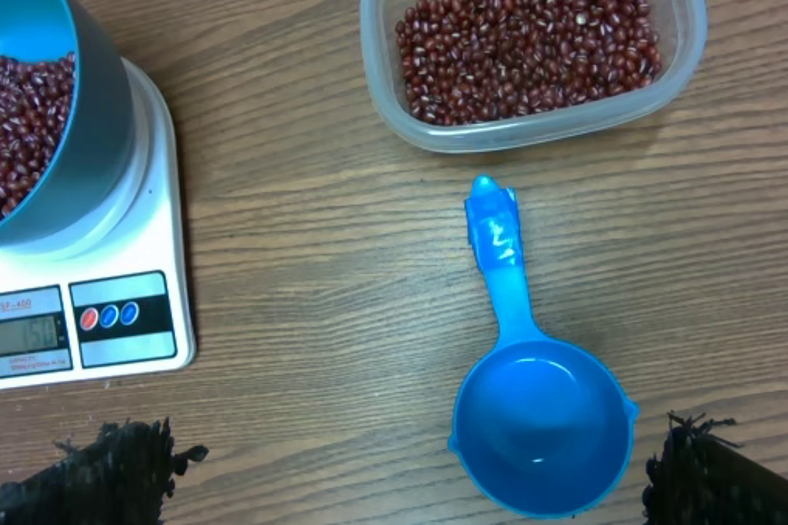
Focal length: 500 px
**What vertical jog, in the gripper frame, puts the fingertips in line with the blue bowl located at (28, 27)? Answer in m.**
0.079 meters up

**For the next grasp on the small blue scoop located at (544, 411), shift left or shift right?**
right

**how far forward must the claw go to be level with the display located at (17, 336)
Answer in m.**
0.204 meters

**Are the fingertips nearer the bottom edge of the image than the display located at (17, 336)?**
yes

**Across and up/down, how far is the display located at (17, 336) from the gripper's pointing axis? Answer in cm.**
26.4 centimeters to the left and 10.6 centimeters down

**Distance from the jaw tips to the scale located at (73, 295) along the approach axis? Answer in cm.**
21.0 centimeters

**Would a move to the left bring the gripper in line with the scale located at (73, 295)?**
yes

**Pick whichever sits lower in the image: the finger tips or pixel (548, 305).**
the finger tips

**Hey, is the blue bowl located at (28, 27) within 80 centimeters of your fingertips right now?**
yes

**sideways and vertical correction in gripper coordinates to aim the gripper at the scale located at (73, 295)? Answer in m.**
0.223 meters to the left and 0.078 meters down

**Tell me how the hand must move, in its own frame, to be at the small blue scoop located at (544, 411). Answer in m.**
0.069 meters to the right, 0.118 meters down and 0.149 meters forward

